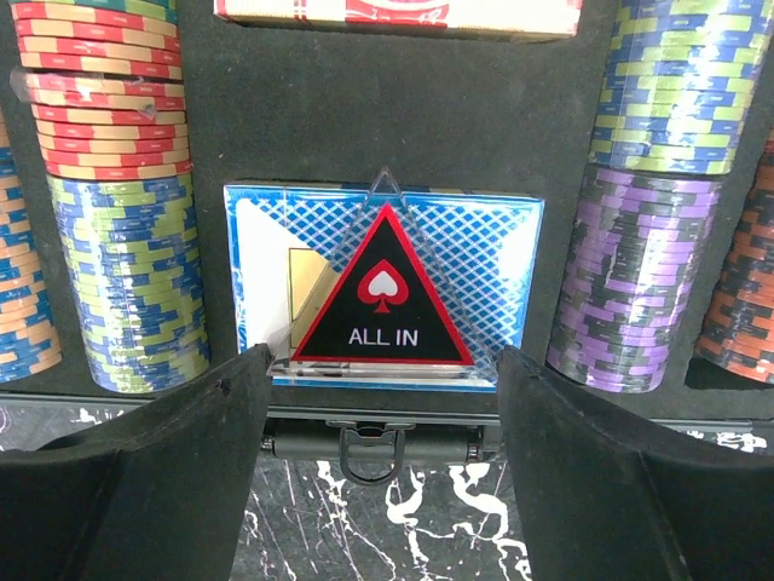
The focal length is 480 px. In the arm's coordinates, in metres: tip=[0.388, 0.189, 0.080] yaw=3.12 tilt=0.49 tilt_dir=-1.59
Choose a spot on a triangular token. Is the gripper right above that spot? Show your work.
Triangular token: at (382, 315)
Where the gripper would land: (382, 358)
Offset right in the picture ≈ 0.000 m
Offset up in the picture ≈ 0.017 m
Picture right, in the arm's axes = (cos(yaw), sin(yaw)) = (cos(3.12), sin(3.12)) = (-1.000, 0.022)
Picture up, in the arm's axes = (-sin(yaw), cos(yaw)) = (-0.022, -1.000)
Move = offset right × picture right + offset up × picture up = 0.000 × (-1.000, 0.022) + 0.017 × (-0.022, -1.000) = (0.000, -0.017) m
New position = tip + move = (0.388, 0.189) + (0.000, -0.017) = (0.388, 0.172) m
Distance to move = √(0.000² + (-0.017)²) = 0.017 m
Lined up (within 0.02 m)? 0.017 < 0.02, so yes
